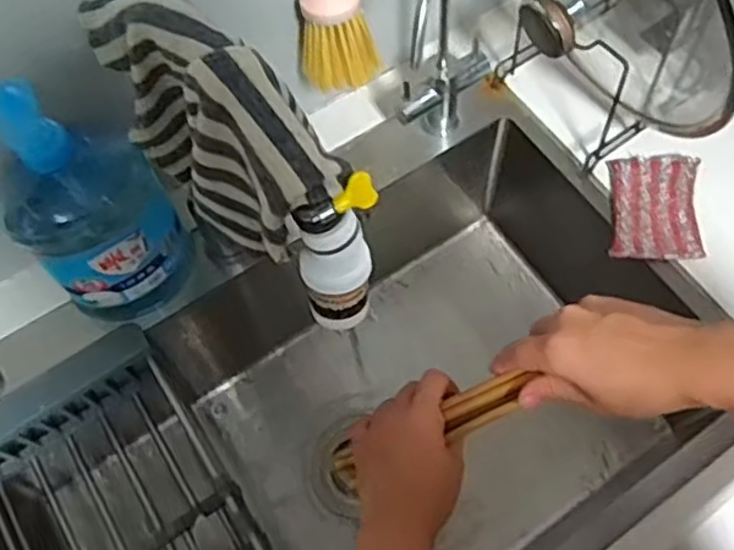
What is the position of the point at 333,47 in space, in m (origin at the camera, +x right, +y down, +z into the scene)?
(-0.029, -0.205, 0.658)

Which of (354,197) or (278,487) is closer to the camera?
(354,197)

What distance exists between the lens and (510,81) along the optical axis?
30.77 inches

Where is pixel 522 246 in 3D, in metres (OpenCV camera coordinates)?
(0.189, -0.037, 0.898)

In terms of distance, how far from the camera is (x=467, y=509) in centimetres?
80.2

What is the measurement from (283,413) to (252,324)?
0.113 m

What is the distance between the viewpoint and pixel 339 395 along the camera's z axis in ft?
2.912

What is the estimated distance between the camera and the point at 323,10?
0.617 metres

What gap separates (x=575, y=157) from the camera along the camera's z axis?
75.4cm

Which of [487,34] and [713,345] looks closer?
[713,345]

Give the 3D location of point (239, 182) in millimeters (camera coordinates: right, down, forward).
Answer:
(-74, -55, 436)

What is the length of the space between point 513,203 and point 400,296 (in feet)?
0.569

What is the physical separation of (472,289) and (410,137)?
21.3 cm

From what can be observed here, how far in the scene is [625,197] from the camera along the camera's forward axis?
28.17 inches

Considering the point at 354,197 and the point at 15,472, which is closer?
the point at 354,197

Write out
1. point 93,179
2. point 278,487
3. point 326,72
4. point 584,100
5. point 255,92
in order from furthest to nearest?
point 278,487, point 584,100, point 326,72, point 93,179, point 255,92

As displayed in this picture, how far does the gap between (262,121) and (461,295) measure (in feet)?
1.834

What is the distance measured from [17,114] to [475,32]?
51.2 cm

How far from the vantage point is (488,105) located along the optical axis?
793 millimetres

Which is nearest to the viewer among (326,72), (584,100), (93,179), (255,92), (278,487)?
(255,92)

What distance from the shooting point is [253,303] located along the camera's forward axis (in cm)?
90.6

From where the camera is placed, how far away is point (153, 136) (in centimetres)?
49.5

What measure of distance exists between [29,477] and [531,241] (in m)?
0.589
